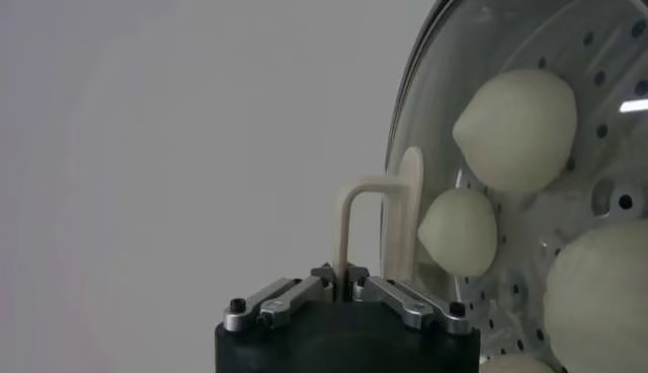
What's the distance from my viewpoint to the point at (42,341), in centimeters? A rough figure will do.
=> 50cm
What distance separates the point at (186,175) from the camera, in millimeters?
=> 472mm
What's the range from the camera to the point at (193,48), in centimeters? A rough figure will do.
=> 45cm
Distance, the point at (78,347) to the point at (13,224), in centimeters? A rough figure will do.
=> 21cm
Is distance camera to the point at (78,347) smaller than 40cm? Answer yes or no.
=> No
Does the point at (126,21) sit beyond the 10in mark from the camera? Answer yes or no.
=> Yes
